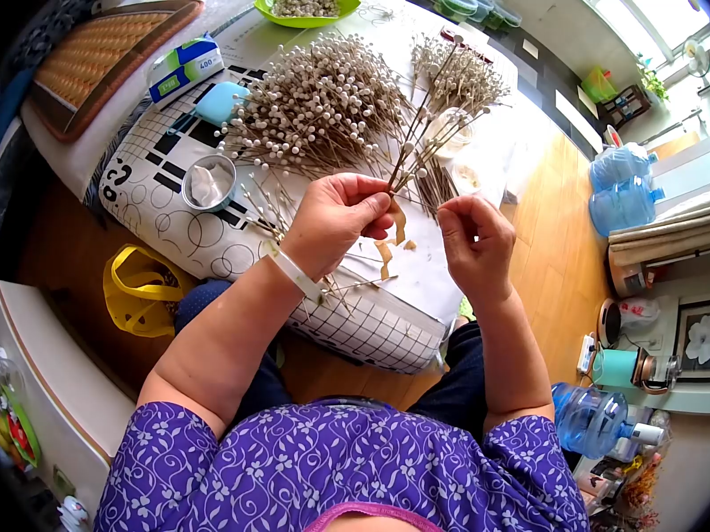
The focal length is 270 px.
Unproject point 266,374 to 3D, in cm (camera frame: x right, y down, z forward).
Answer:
(-11.7, 14.2, 32.3)

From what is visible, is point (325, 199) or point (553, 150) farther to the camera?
point (553, 150)

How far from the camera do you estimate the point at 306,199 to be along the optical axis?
24.0cm

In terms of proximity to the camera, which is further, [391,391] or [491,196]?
[391,391]

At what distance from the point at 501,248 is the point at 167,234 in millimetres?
432

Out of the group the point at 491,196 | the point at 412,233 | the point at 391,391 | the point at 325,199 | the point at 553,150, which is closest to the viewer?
the point at 325,199

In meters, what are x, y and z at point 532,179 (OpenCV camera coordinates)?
(0.762, -0.376, 0.950)

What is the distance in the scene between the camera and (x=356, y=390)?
2.480ft

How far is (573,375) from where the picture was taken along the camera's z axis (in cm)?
85.1

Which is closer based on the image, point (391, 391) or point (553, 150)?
point (391, 391)

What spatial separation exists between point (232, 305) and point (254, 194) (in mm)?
195

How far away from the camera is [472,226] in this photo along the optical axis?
0.800ft

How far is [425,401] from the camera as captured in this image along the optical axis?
1.363 feet

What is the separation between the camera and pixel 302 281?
224 millimetres

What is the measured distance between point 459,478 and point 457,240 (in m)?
0.219

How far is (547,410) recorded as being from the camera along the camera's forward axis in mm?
255

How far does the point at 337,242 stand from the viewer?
224 millimetres

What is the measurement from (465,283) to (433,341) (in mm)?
174

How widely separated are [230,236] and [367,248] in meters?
0.192

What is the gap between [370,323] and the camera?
367 millimetres

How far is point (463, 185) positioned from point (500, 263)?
24.8 cm

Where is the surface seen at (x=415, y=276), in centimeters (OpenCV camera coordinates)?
(8.8, 1.6, 39.0)

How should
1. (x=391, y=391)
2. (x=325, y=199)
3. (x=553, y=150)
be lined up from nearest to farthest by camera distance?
1. (x=325, y=199)
2. (x=391, y=391)
3. (x=553, y=150)
